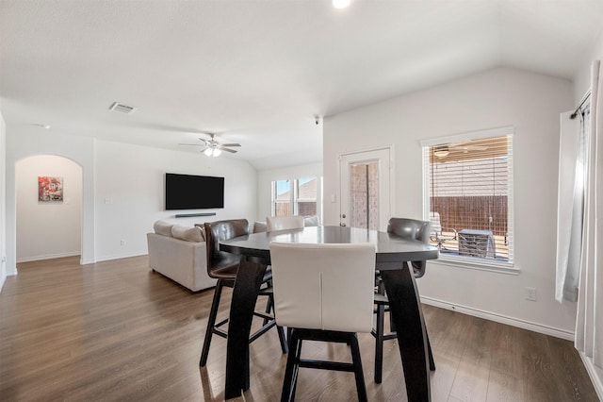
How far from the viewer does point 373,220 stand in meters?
3.44

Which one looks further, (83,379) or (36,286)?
(36,286)

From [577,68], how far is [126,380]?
13.3ft

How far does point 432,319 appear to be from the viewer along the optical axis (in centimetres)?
254

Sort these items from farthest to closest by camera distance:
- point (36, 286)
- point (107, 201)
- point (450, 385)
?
point (107, 201) → point (36, 286) → point (450, 385)

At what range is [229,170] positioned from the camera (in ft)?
24.4

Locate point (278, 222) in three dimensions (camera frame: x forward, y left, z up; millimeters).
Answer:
(2553, 237, -217)

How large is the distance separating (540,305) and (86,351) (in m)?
3.94

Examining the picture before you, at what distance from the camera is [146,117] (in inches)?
149

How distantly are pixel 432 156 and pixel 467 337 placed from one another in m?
1.89

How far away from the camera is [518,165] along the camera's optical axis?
240 centimetres

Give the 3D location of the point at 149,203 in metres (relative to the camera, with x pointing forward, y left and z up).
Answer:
(5.82, 3.56, -0.06)

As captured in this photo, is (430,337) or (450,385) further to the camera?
(430,337)

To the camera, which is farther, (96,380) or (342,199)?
(342,199)

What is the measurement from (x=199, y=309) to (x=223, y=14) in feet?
9.24

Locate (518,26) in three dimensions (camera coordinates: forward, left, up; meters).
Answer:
(1.85, -1.62, 1.29)

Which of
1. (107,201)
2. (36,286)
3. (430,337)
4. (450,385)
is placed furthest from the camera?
(107,201)

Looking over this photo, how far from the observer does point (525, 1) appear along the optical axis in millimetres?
1584

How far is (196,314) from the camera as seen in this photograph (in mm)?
2684

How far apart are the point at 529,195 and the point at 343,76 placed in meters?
2.14

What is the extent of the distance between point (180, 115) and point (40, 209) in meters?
4.24

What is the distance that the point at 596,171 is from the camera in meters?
1.27

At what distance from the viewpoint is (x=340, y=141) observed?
3.72 meters
